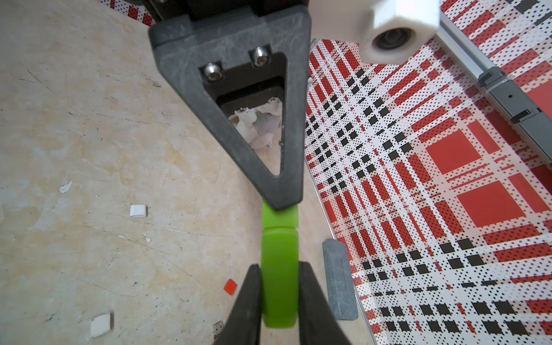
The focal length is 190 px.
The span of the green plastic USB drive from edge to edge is 17 millimetres.
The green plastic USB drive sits 88 millimetres from the camera.
